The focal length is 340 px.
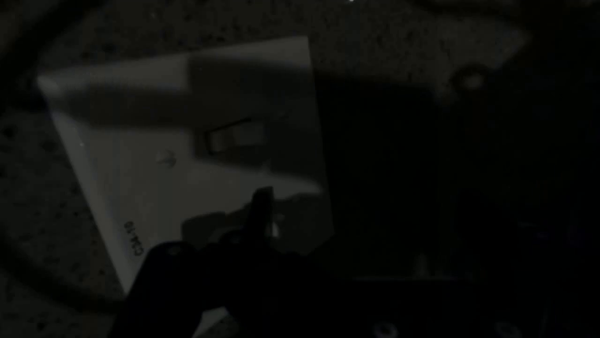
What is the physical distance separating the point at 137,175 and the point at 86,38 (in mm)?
46

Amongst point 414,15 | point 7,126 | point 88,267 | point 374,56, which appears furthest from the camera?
point 414,15

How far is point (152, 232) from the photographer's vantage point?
5.02 inches

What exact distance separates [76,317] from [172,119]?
76 millimetres

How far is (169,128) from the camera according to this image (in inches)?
5.01

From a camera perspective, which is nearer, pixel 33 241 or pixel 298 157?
pixel 33 241

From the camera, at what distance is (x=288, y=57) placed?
0.164m

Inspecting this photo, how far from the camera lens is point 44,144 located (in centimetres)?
10.4

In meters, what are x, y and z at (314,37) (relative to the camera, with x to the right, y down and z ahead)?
(0.007, -0.069, 0.179)

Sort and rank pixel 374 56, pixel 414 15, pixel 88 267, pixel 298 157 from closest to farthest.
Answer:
pixel 88 267
pixel 298 157
pixel 374 56
pixel 414 15

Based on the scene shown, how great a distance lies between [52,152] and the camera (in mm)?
106

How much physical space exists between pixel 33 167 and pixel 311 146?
4.67 inches

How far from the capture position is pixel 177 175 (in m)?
0.132

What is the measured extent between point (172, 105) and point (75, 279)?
6.8cm

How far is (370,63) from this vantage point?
0.217 metres

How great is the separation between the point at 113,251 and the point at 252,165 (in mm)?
64

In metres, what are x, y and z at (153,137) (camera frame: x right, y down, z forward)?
(-0.053, -0.012, 0.123)

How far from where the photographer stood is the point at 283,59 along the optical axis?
163mm

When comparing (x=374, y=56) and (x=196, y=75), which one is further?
(x=374, y=56)

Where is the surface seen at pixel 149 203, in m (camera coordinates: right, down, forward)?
(-0.056, 0.012, 0.125)

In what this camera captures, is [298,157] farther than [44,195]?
Yes

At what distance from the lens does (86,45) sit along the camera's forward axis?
10.8 centimetres

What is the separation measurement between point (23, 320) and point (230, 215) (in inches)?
3.00
